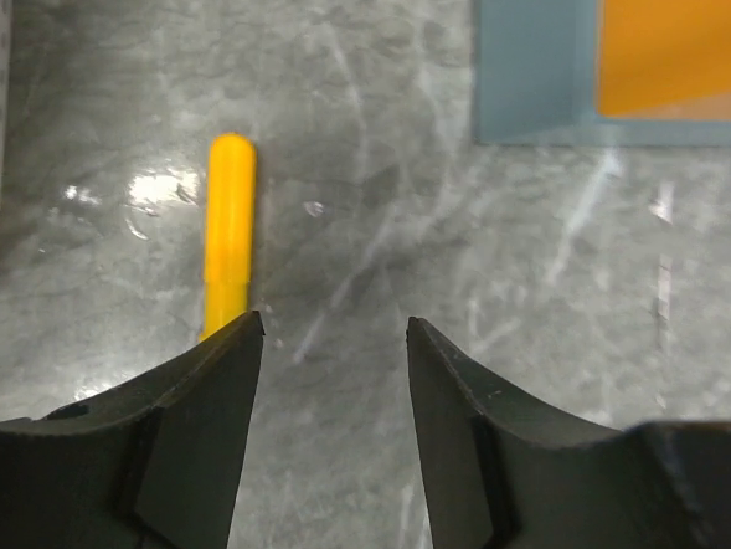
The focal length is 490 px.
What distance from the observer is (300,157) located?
0.20m

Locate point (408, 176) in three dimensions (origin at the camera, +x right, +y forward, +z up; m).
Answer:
(0.019, 0.210, 0.042)

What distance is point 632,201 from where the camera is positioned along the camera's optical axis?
241 mm

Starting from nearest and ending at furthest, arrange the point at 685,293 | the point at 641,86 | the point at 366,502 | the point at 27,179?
the point at 641,86 < the point at 27,179 < the point at 366,502 < the point at 685,293

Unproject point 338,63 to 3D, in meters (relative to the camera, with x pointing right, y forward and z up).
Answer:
(-0.011, 0.195, 0.085)

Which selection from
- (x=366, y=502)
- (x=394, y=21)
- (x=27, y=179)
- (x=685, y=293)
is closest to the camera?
(x=27, y=179)

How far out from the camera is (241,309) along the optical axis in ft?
0.62

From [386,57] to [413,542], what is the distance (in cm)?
22.5

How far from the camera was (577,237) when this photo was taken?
0.775 feet

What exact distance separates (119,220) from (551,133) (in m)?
0.17

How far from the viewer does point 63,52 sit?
6.69 inches

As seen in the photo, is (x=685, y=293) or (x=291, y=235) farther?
(x=685, y=293)

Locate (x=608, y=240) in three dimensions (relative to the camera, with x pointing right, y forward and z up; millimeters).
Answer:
(120, 241, 17)

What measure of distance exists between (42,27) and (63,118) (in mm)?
31

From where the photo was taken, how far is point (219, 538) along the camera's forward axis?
0.11 metres

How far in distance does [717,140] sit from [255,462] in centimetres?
25.4

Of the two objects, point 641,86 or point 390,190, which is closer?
point 641,86

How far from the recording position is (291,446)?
0.707 ft

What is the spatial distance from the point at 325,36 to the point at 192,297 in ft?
0.39

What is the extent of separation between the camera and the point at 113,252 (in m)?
0.18

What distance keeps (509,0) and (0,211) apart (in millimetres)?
204

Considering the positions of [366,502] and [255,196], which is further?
[366,502]

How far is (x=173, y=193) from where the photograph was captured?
18.7 cm
